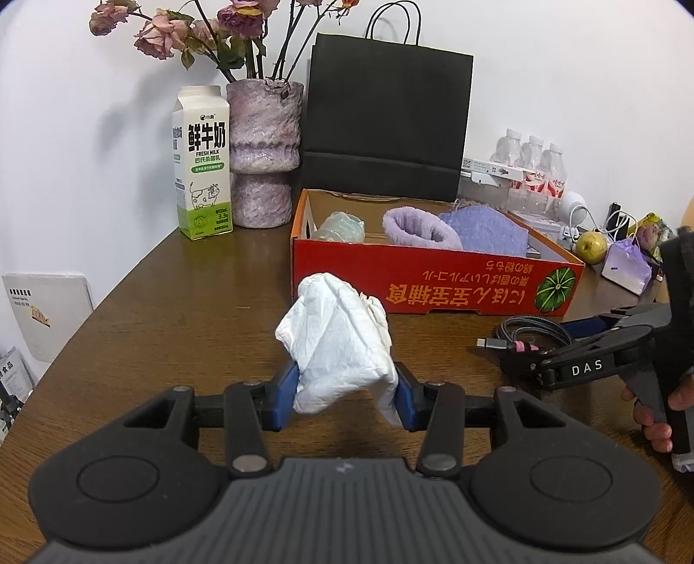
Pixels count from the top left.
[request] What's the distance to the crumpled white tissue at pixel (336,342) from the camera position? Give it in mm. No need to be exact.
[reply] Roughly 134 millimetres.
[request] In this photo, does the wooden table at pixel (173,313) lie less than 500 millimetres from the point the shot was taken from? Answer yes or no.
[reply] yes
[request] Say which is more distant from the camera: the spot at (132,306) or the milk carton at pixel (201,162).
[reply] The milk carton at pixel (201,162) is the farther one.
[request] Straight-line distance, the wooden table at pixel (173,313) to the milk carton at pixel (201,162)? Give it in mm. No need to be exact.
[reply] That's roughly 241 millimetres.
